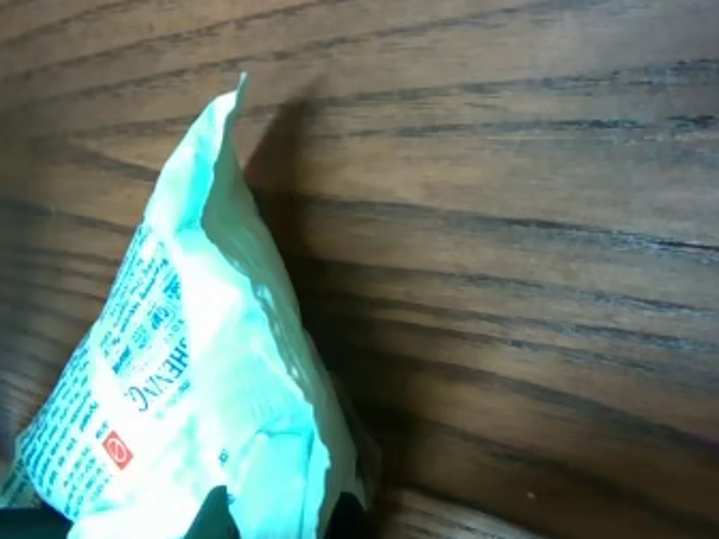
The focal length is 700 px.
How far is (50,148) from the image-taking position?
0.138m

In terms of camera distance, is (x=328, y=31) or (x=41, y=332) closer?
(x=328, y=31)

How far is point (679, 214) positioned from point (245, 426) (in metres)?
0.057

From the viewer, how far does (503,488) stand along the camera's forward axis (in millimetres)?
98

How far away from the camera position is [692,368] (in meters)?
0.083

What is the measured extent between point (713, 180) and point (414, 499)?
0.061 metres

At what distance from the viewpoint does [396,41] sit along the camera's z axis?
0.095 m

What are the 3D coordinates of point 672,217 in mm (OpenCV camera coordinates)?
(35, -6, 82)

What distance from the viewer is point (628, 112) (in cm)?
8.2

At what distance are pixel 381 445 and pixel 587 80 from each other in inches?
2.35

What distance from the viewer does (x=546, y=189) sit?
8.8cm

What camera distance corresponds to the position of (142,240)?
0.343 feet

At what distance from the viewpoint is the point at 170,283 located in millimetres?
100

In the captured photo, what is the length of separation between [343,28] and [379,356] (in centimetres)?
4.8

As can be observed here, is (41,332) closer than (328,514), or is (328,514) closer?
(328,514)

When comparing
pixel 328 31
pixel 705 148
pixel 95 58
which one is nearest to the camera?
pixel 705 148

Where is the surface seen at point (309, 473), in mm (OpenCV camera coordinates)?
(-6, 23, 79)

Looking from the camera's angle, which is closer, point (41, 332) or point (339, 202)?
point (339, 202)

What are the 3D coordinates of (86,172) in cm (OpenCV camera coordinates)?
(-5.4, -1.9, 13.4)

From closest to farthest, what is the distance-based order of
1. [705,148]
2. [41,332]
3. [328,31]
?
1. [705,148]
2. [328,31]
3. [41,332]

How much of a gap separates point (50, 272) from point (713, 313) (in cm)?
12.5

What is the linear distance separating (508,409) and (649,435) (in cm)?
1.7

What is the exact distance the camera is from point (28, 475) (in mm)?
139
